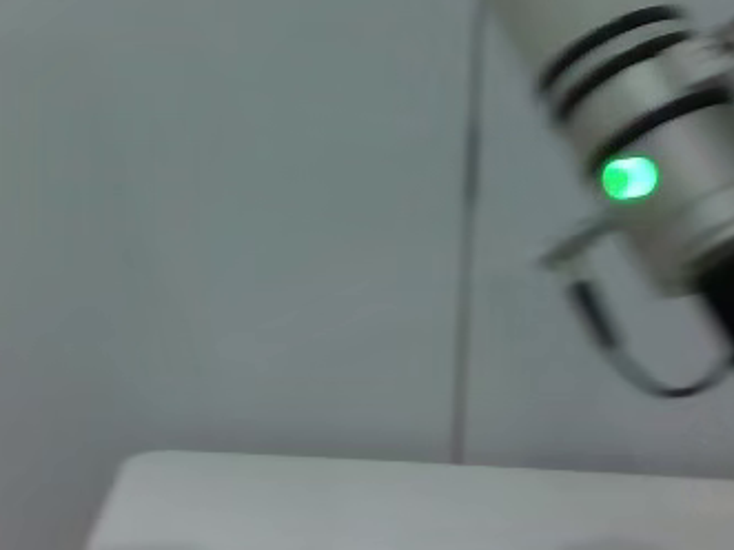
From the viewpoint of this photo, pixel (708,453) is 739 mm away.
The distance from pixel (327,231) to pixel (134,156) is 106 mm.
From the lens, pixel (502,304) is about 708 mm away.
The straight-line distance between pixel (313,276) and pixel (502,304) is 100 mm.
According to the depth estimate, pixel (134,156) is 671 mm from the camera.
